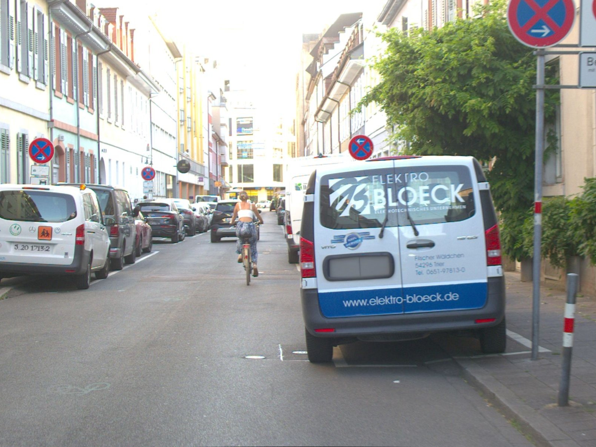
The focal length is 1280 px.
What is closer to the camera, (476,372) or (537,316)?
(476,372)

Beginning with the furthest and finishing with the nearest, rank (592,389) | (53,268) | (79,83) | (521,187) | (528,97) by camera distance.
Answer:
(79,83) → (53,268) → (521,187) → (528,97) → (592,389)

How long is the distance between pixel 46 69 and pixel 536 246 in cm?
2343

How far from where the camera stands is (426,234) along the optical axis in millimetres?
11116

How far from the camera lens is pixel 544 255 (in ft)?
68.5

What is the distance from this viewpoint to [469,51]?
65.3 feet

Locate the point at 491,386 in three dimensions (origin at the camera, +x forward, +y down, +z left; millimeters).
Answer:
(10179, 1287, -1540)

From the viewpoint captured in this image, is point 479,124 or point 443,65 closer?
point 443,65

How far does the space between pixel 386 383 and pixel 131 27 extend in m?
58.3

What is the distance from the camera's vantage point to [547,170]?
2094 centimetres

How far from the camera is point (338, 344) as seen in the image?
37.8 feet

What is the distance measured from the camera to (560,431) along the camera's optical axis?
8.21 m

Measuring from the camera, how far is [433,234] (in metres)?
11.2

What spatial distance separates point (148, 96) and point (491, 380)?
59517 mm

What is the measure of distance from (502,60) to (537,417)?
1180cm

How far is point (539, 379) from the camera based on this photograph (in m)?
10.5

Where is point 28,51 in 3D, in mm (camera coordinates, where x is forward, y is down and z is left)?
(36014, -4812, 7618)

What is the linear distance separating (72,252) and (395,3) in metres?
28.4

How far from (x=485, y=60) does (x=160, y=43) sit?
57.3 meters

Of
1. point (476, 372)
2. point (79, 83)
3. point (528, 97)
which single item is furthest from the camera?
point (79, 83)

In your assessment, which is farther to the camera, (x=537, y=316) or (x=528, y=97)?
(x=528, y=97)

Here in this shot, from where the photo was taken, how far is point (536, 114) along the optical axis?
19.7 metres

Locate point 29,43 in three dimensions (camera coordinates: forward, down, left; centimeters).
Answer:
(3603, -505, 759)
